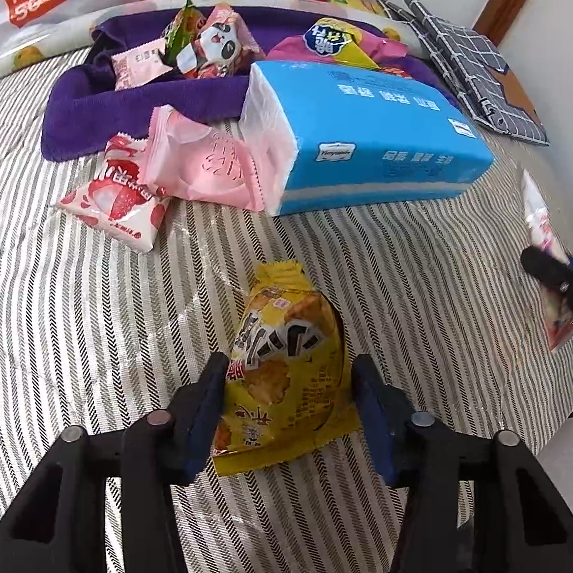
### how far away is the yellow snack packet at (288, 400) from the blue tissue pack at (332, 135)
11.2 centimeters

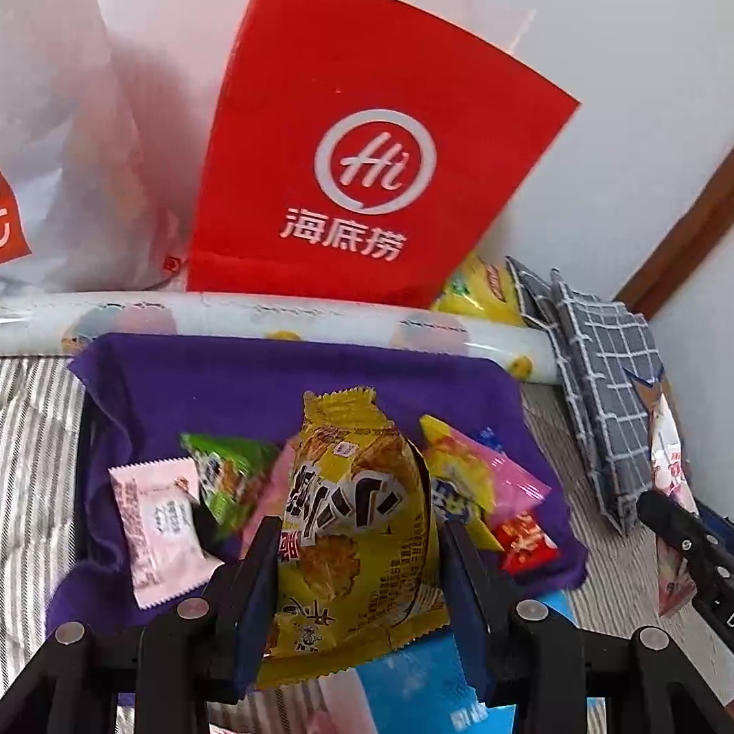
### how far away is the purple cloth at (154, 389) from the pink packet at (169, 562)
12.1 centimeters

